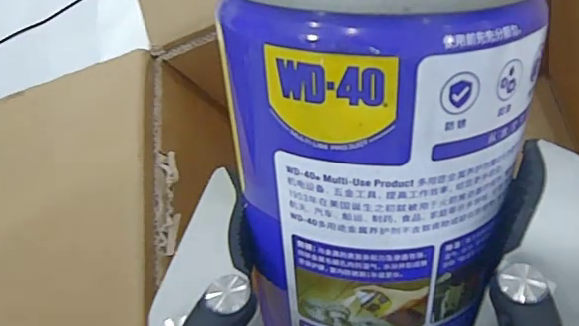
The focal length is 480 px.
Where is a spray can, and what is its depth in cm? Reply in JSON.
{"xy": [385, 16], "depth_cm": 7.2}
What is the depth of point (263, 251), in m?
0.11
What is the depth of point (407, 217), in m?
0.09
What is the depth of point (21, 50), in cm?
153.0
